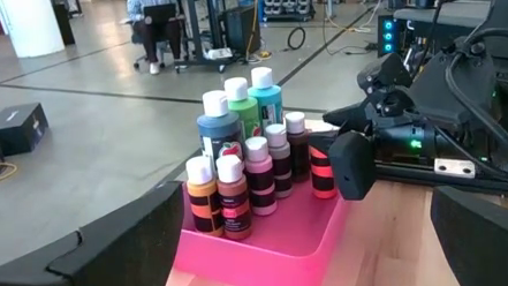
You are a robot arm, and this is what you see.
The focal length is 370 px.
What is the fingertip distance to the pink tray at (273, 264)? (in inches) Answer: 9.6
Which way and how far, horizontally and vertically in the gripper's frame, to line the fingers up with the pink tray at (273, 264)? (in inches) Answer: 0.5 left and 6.6 down
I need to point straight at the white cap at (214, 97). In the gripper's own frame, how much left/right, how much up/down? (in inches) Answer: 3.1 left and 1.9 down
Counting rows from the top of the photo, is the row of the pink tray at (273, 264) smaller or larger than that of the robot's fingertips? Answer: larger
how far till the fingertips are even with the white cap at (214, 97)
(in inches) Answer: 12.3
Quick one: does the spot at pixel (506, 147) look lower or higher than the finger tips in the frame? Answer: higher
